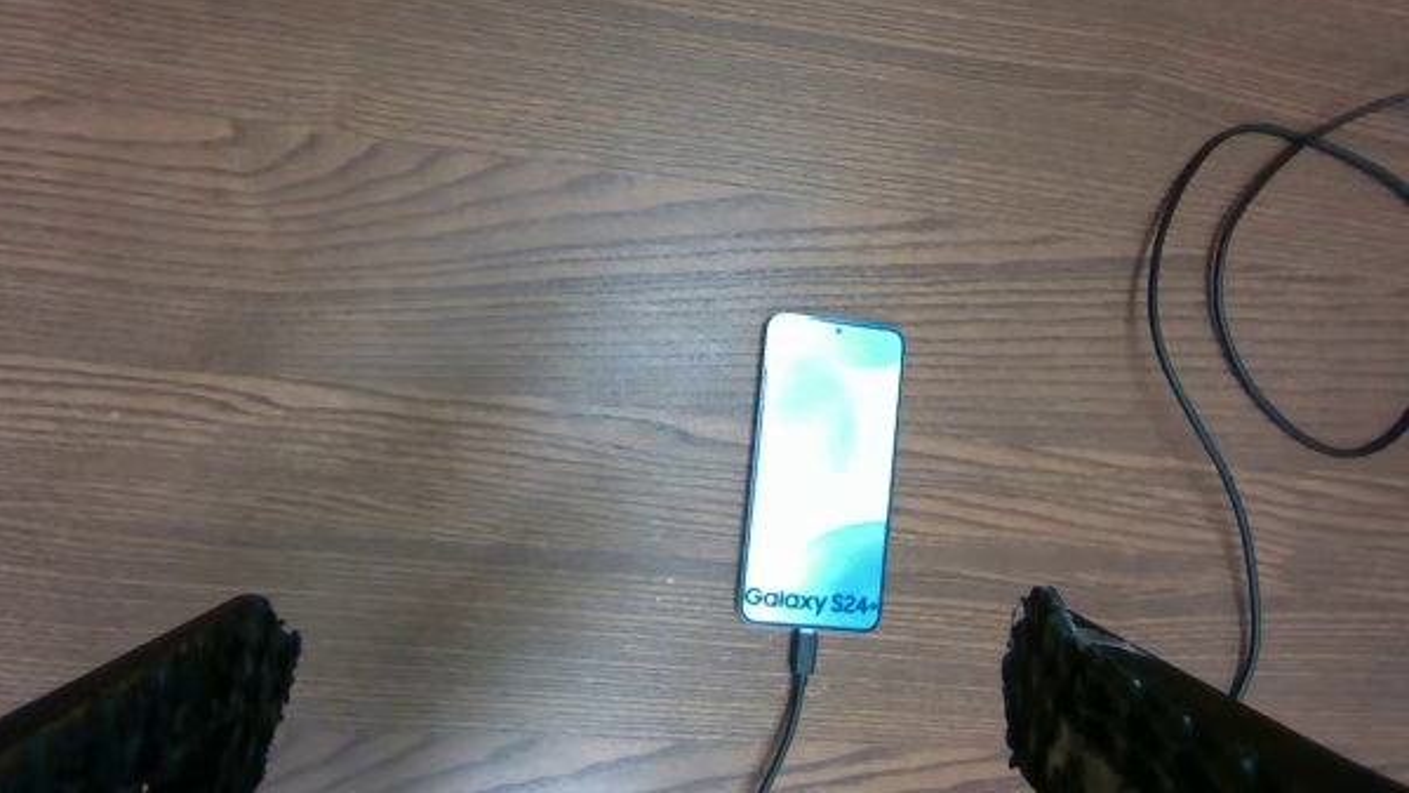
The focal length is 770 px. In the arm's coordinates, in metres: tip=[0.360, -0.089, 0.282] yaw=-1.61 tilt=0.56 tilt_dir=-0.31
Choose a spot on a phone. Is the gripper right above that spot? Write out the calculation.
Phone: pixel (831, 358)
Spot straight below the gripper: (555, 485)
Offset right in the picture ≈ 0.141 m
Offset up in the picture ≈ 0.067 m
Picture right, in the arm's axes = (cos(yaw), sin(yaw)) = (cos(-1.61), sin(-1.61)) = (-0.039, -0.999)
Picture up, in the arm's axes = (-sin(yaw), cos(yaw)) = (0.999, -0.039)
Move = offset right * picture right + offset up * picture up = 0.141 * (-0.039, -0.999) + 0.067 * (0.999, -0.039) = (0.061, -0.143) m
New position = tip + move = (0.360, -0.089) + (0.061, -0.143) = (0.421, -0.232) m
Length of the move = sqrt(0.061^2 + (-0.143)^2) = 0.155 m
Lined up (within 0.02 m)? 0.155 >= 0.02, so no
